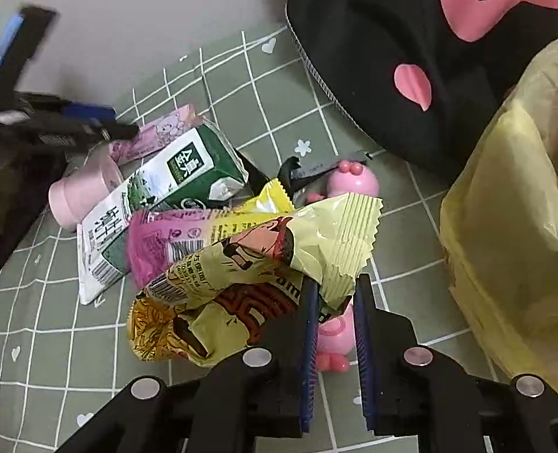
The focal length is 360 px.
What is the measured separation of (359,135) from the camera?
0.26m

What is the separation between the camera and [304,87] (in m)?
0.28

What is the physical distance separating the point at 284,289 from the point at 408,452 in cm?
11.8

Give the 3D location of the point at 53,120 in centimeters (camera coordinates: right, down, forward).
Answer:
(-16.7, -7.1, 21.9)

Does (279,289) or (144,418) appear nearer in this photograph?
(144,418)

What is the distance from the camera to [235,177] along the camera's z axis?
240mm

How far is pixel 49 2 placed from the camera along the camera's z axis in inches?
10.90

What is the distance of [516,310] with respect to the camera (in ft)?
0.45

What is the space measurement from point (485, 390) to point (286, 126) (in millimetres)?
255

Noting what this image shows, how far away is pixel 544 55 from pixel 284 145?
20.7 cm

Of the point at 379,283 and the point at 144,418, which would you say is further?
the point at 379,283

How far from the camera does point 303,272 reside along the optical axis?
0.12 metres

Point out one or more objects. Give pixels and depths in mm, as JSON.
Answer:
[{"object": "pink plastic pig toy", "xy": [351, 180], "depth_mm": 240}, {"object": "pale pink cylindrical cup", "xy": [83, 192], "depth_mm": 288}, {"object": "green-and-white milk carton", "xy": [157, 190], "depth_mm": 257}]

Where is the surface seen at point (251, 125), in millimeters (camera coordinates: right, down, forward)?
(-25, -86, 303)

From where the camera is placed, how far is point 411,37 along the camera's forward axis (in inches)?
8.69

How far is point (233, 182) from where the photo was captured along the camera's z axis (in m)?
0.24

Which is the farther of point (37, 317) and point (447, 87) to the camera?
point (37, 317)

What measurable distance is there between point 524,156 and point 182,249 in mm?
185
